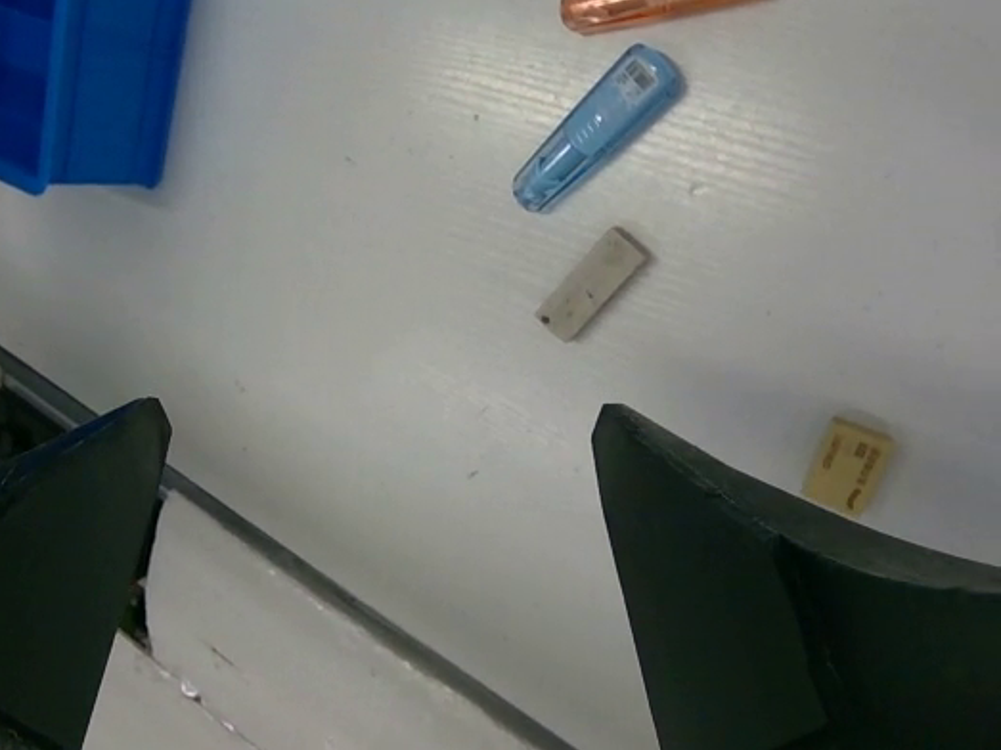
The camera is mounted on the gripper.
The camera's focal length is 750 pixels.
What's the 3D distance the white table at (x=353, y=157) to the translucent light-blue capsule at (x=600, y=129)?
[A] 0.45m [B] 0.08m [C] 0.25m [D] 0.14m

D

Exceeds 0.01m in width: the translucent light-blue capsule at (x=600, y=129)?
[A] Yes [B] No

A

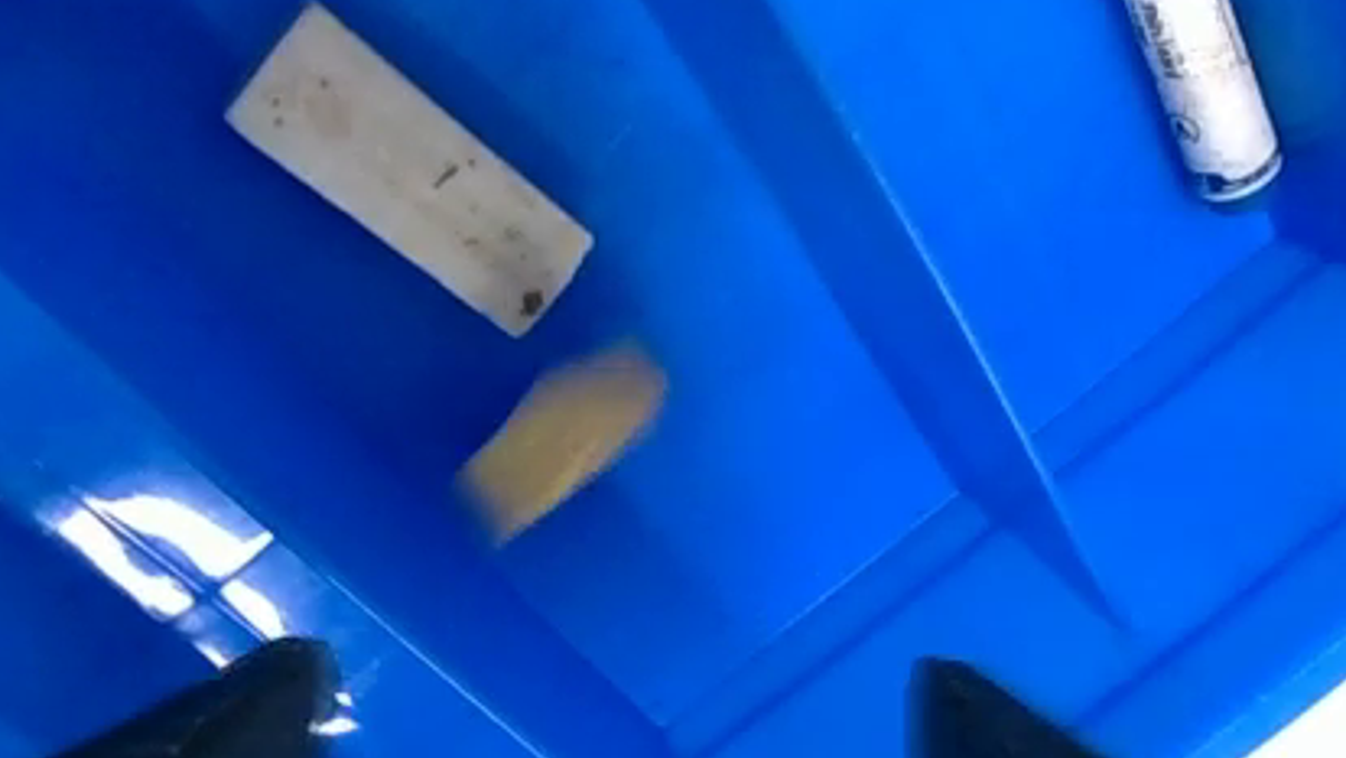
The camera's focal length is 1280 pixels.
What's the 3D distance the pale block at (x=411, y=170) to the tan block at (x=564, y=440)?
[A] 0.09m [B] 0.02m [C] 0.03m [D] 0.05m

D

